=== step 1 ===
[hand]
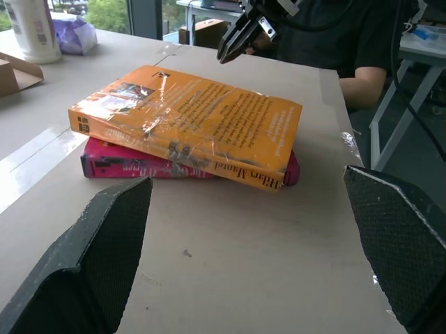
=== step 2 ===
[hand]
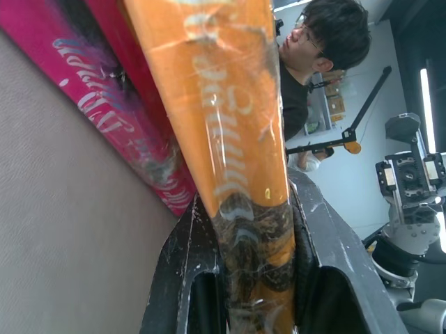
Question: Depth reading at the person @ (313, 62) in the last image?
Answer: Roughly 87.8cm.

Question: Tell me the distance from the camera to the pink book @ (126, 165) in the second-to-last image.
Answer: Roughly 26.7cm.

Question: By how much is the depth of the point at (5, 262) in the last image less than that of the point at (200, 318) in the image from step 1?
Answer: 10.9cm.

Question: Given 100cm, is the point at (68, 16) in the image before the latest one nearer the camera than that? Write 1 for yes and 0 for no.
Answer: 1

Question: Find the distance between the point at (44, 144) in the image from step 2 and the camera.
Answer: Roughly 9.0cm.

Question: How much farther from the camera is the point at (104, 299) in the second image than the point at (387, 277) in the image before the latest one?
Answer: 2.7cm.

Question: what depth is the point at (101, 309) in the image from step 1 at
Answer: Roughly 6.3cm.

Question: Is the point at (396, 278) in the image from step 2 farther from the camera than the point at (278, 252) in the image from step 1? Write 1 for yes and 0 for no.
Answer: 1

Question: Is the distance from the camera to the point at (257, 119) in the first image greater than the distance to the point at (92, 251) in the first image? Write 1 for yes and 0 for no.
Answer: 1

